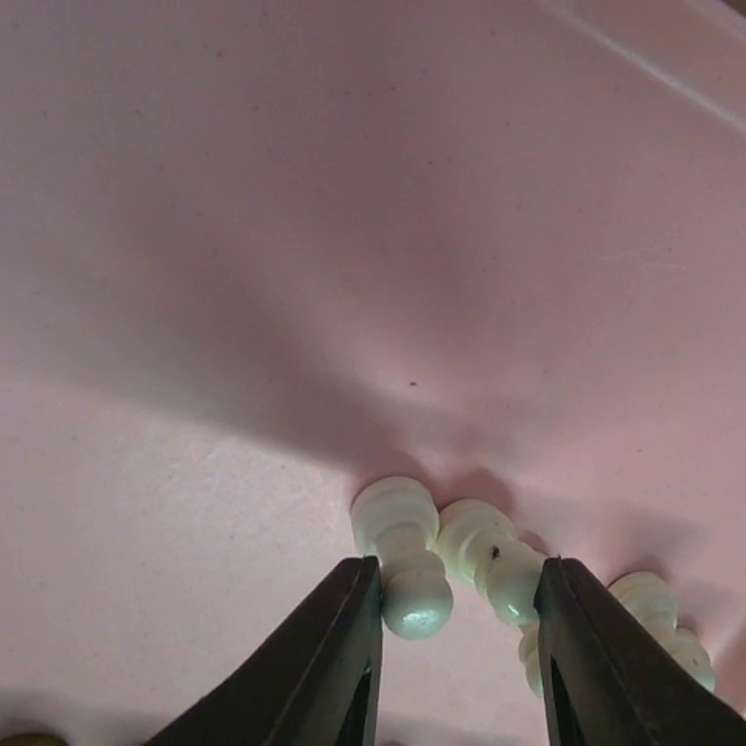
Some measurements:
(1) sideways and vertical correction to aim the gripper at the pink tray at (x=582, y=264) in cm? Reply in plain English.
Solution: It needs 2.0 cm right and 4.5 cm up.
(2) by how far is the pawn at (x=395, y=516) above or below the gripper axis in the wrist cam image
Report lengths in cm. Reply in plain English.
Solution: That's 0.3 cm up, gripper frame.
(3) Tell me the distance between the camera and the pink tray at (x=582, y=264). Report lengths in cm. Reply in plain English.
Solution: That's 10.3 cm.
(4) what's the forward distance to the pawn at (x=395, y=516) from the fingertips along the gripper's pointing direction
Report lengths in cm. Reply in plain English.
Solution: Around 1.6 cm forward.
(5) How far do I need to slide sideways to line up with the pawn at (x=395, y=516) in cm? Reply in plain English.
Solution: Approximately 1.2 cm left.
